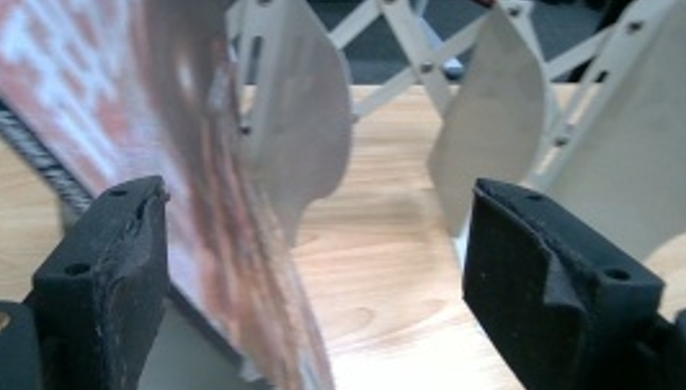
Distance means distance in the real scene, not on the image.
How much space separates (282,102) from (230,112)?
32 millimetres

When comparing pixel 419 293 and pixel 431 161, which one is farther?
pixel 431 161

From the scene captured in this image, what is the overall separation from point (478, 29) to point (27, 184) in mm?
309

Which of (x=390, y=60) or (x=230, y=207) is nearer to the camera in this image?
(x=230, y=207)

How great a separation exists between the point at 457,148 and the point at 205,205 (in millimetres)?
223

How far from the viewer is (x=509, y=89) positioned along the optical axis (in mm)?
328

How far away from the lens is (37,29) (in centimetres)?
11.5

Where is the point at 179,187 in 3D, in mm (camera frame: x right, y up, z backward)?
(-54, 3, -181)

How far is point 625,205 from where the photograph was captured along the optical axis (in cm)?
38.1

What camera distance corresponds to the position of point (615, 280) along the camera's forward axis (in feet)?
0.239

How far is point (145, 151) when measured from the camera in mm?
161

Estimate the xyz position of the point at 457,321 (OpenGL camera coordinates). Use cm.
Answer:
(7.0, -7.8, -36.2)

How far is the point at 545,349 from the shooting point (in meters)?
0.083

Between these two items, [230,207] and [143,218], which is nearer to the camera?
[143,218]

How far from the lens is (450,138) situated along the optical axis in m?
0.396

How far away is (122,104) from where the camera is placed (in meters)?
0.153

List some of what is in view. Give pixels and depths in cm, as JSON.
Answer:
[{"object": "red book", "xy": [143, 120], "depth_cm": 16.7}]

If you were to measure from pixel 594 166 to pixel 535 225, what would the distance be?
0.358 m
